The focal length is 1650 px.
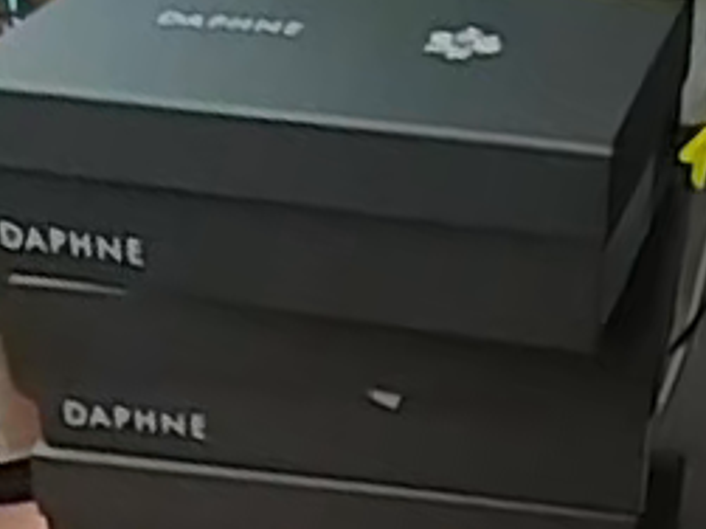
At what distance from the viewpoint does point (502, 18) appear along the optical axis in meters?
0.746

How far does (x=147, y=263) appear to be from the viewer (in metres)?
0.733

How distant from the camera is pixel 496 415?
0.726 m

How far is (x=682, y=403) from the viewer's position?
45.66 inches

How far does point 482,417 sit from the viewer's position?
2.392 ft

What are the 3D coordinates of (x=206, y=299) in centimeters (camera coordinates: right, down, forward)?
(-6.5, 1.6, 73.6)

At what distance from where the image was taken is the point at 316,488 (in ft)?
2.565

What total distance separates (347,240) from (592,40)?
6.32 inches

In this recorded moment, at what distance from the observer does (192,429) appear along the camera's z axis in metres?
0.783

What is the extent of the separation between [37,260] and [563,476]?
0.849 feet

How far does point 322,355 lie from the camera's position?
28.88 inches

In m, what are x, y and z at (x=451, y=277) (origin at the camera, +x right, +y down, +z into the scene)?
(0.040, 0.005, 0.684)

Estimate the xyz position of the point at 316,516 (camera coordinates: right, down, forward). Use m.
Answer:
(-0.018, 0.121, 0.790)

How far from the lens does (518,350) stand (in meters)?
0.693

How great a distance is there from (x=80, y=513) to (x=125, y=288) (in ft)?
0.468
